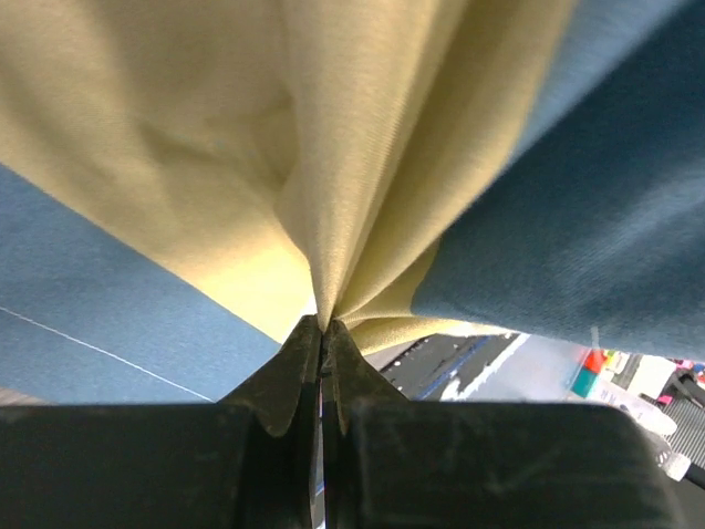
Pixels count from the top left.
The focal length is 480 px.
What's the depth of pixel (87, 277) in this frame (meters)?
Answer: approximately 0.141 meters
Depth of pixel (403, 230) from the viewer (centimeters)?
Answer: approximately 13.3 centimeters
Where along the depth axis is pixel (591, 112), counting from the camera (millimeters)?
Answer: approximately 123 millimeters
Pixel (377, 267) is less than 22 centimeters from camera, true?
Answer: yep
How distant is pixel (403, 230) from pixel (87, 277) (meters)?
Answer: approximately 0.096 meters
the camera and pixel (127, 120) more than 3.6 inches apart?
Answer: yep
